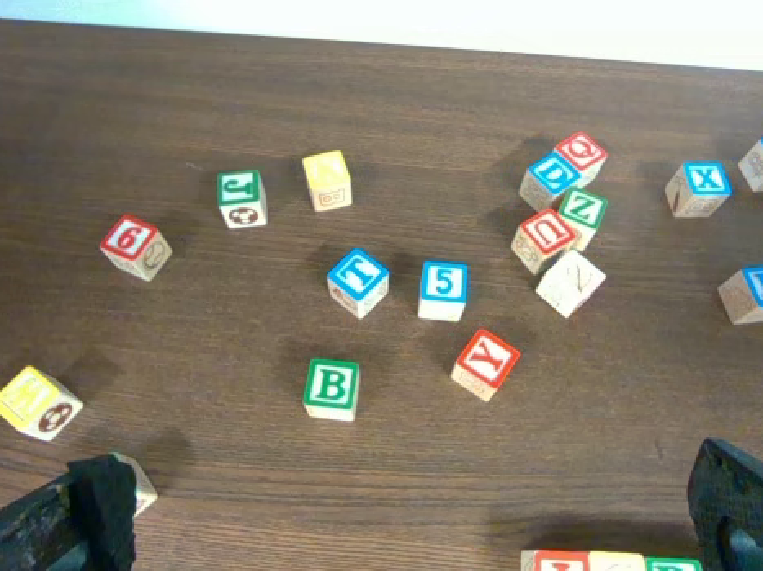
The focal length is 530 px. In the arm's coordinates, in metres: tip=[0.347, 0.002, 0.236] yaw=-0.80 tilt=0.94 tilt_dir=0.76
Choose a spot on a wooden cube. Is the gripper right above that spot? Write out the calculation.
Wooden cube: at (487, 359)
Where the gripper would land: (386, 546)
Offset right in the picture ≈ 0.061 m
Offset up in the picture ≈ 0.106 m
Picture right, in the arm's axes = (cos(yaw), sin(yaw)) = (cos(-0.80), sin(-0.80)) = (0.697, -0.717)
Picture up, in the arm's axes = (-sin(yaw), cos(yaw)) = (0.717, 0.697)
Move = offset right × picture right + offset up × picture up = 0.061 × (0.697, -0.717) + 0.106 × (0.717, 0.697) = (0.119, 0.030) m
Target = tip + move = (0.347, 0.002) + (0.119, 0.030) = (0.466, 0.032) m
Length of the move = √(0.119² + 0.030²) = 0.123 m
Lined up (within 0.02 m)? 0.123 ≥ 0.02, so no
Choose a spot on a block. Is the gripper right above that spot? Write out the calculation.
Block: at (33, 402)
Where the gripper would land: (386, 546)
Offset right in the picture ≈ -0.214 m
Offset up in the picture ≈ 0.074 m
Picture right, in the arm's axes = (cos(yaw), sin(yaw)) = (cos(-0.80), sin(-0.80)) = (0.697, -0.717)
Picture up, in the arm's axes = (-sin(yaw), cos(yaw)) = (0.717, 0.697)
Move = offset right × picture right + offset up × picture up = -0.214 × (0.697, -0.717) + 0.074 × (0.717, 0.697) = (-0.096, 0.205) m
Target = tip + move = (0.347, 0.002) + (-0.096, 0.205) = (0.251, 0.207) m
Length of the move = √((-0.096)² + 0.205²) = 0.226 m
Lined up (within 0.02 m)? 0.226 ≥ 0.02, so no
